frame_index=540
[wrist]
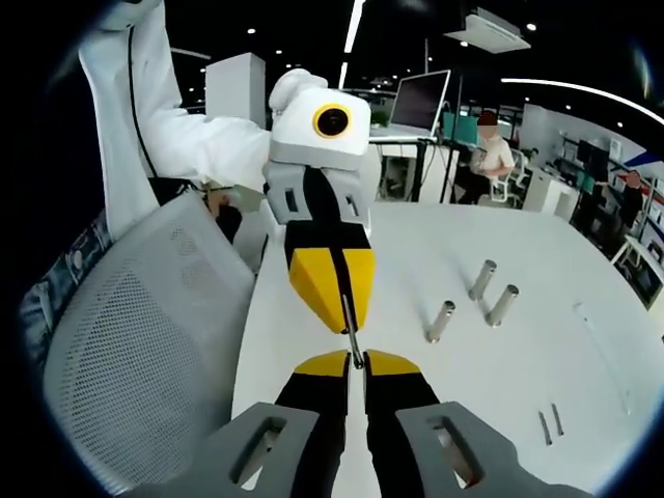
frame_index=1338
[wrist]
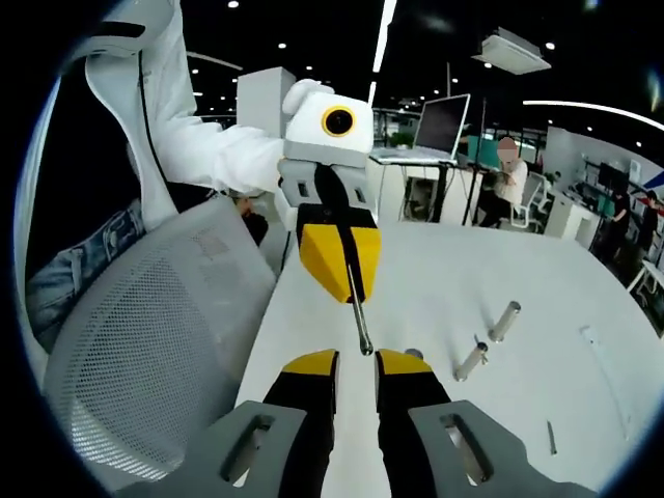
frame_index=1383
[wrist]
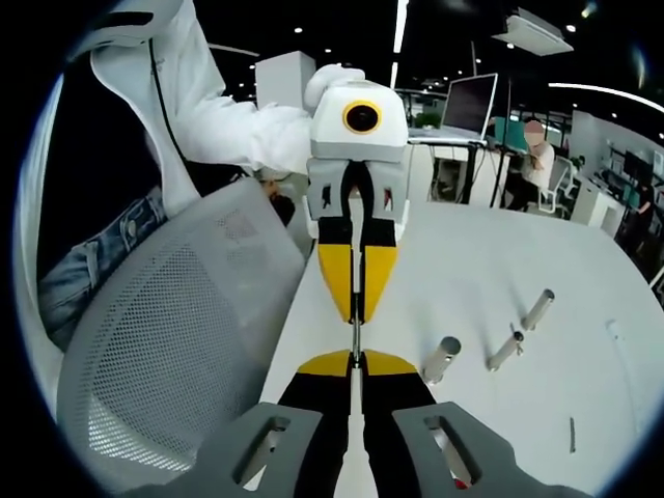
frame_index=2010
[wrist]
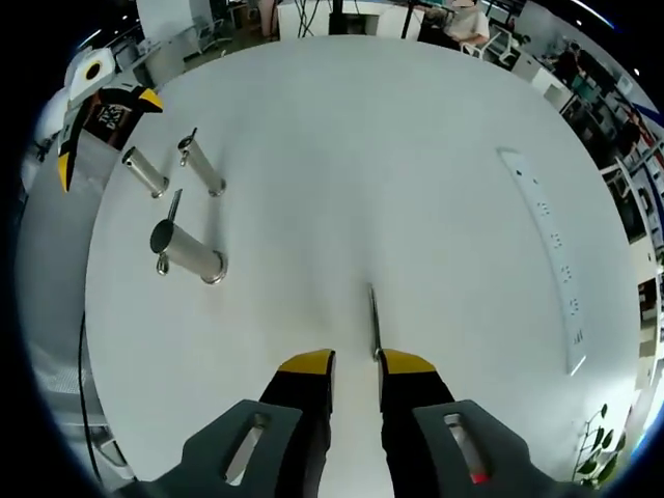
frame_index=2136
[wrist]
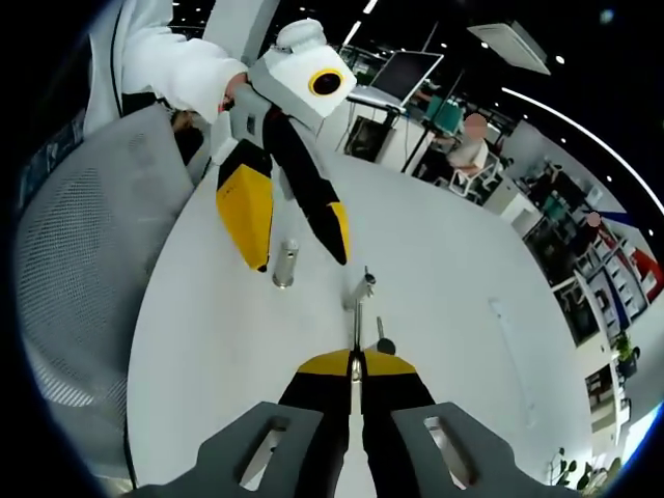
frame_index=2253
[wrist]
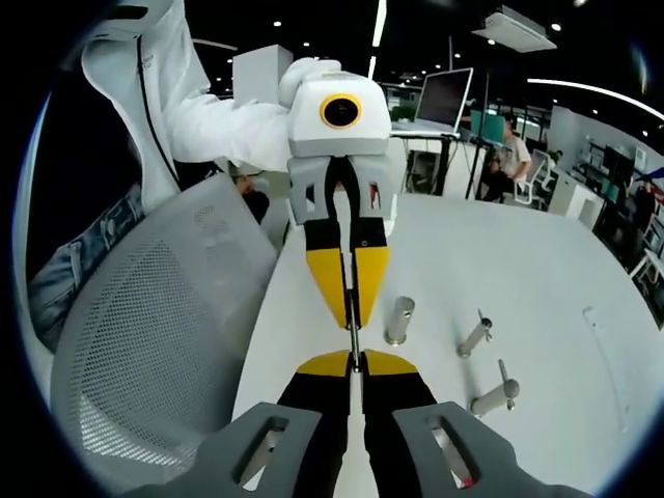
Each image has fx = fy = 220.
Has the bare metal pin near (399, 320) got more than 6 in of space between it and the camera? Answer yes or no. yes
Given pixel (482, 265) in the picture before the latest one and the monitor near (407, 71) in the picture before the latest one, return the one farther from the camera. The monitor near (407, 71) in the picture before the latest one, it's more distant.
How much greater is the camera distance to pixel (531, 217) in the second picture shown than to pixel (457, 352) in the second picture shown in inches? Estimated 86.2 in.
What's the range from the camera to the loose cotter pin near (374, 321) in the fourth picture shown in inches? Looks like 5.5 in.
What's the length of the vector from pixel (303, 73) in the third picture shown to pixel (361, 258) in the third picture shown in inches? approx 186.1 in
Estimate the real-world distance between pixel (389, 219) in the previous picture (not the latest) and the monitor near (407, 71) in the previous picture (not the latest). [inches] 22.8 in
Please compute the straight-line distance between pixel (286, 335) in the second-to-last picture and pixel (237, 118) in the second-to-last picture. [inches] It's about 7.8 in.
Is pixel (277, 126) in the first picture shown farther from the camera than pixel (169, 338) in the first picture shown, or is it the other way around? Pixel (169, 338) in the first picture shown is the more distant one.
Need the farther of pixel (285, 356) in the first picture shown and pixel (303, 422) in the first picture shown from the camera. That would be pixel (285, 356) in the first picture shown.
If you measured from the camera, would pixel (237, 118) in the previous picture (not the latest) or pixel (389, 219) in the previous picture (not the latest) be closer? Pixel (237, 118) in the previous picture (not the latest) sits closer.
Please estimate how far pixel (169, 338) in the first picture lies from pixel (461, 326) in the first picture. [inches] Somewhere around 13.8 in.
